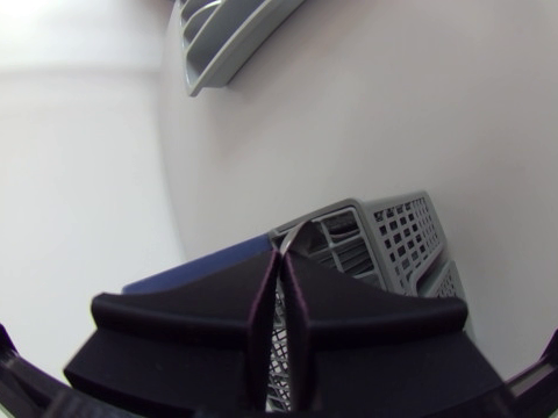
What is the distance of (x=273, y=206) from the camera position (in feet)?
1.08

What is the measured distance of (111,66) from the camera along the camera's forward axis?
589mm

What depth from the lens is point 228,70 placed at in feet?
1.09

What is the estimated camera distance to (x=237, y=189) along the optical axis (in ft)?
1.25

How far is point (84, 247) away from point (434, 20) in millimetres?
663

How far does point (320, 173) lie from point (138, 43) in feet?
2.76

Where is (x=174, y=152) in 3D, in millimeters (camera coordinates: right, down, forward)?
(-237, -125, 556)

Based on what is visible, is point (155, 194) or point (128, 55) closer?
point (155, 194)

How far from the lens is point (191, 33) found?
365 mm

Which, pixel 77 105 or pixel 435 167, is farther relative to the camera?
pixel 77 105

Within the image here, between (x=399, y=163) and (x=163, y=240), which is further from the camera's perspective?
(x=163, y=240)

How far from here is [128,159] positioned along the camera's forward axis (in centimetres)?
56.7

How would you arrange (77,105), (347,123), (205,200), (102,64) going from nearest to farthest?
1. (347,123)
2. (205,200)
3. (77,105)
4. (102,64)

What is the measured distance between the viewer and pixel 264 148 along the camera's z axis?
328mm

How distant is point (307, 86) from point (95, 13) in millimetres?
949

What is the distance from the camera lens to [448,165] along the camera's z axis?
0.17 meters

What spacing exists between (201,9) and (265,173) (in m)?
0.30

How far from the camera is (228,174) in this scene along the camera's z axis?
0.40 meters

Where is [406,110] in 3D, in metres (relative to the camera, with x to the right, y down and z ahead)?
(0.108, -0.081, 0.193)

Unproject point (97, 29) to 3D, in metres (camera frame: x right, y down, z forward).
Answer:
(-0.620, -0.589, 0.571)

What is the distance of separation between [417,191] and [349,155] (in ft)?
0.25

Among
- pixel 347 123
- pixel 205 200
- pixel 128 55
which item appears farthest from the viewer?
pixel 128 55

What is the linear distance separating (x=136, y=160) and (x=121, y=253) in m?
0.23
